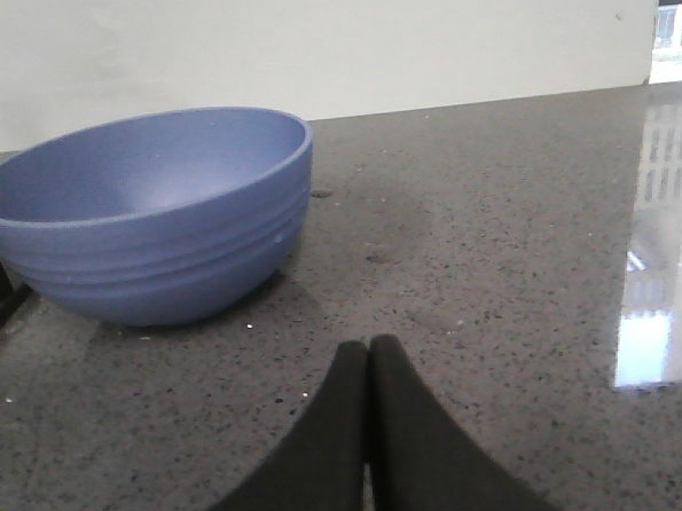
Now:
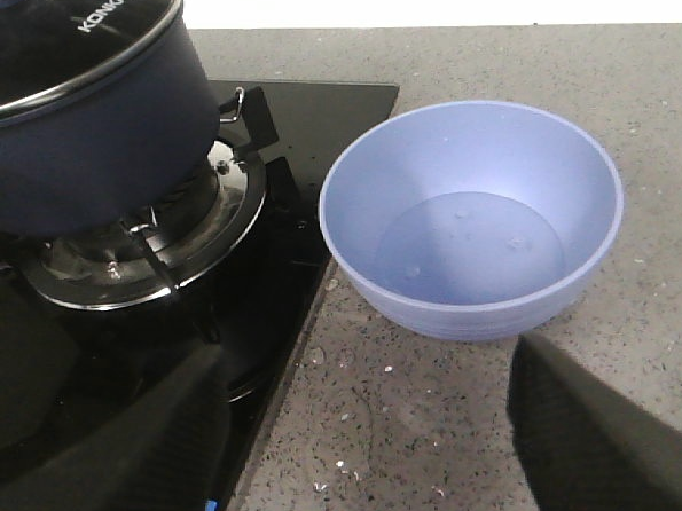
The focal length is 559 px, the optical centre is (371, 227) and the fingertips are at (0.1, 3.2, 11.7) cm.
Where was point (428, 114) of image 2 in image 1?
[134, 126]
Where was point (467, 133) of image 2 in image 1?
[179, 146]
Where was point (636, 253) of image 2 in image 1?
[365, 240]
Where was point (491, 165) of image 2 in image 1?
[201, 174]
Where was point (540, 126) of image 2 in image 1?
[247, 124]
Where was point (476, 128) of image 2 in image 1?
[188, 140]
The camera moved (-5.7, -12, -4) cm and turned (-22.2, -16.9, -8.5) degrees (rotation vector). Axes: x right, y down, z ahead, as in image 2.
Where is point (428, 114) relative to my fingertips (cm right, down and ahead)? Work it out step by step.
Same point in image 1: (134, 126)
Lens distortion: small
Corrected for the turn = (134, 126) rotated by (22.2, 16.9, 8.5) degrees = (325, -137)
Shift in y = -137 - 114 = -251 px
Pixels from centre = -137 - 227 = -364 px
Depth = (focal length * move down - pixels from centre * move ahead) / shift = (559 * (-12) - (-364) * (-4)) / (-251) = (-6708 - 1456) / (-251) = -8164 / (-251) = 32.5 cm
Right of the camera = (x - centre x) * depth / focal length = (428 - 371) * 32.5 / 559 = 3.3 cm
Down from the camera = (y - centre y) * depth / focal length = (114 - 227) * 32.5 / 559 = -6.6 cm
From the fingertips = (right, down, depth) - fingertips = (3.3, -6.6, 32.5) - (0.1, 3.2, 11.7) = (3.2, -9.8, 20.8) cm
Between the fingers? no
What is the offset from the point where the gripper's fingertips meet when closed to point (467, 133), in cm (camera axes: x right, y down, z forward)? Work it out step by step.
Same point in image 1: (179, 146)
Lens distortion: small
Corrected for the turn = (179, 146) rotated by (22.2, 16.9, 8.5) degrees = (370, -109)
Shift in y = -109 - 133 = -242 px
Pixels from centre = -109 - 227 = -336 px
Depth = (focal length * move down - pixels from centre * move ahead) / shift = (559 * (-12) - (-336) * (-4)) / (-242) = (-6708 - 1344) / (-242) = -8052 / (-242) = 33.3 cm
Right of the camera = (x - centre x) * depth / focal length = (467 - 371) * 33.3 / 559 = 5.7 cm
Down from the camera = (y - centre y) * depth / focal length = (133 - 227) * 33.3 / 559 = -5.6 cm
From the fingertips = (right, down, depth) - fingertips = (5.7, -5.6, 33.3) - (0.1, 3.2, 11.7) = (5.6, -8.8, 21.6) cm
Between the fingers? no
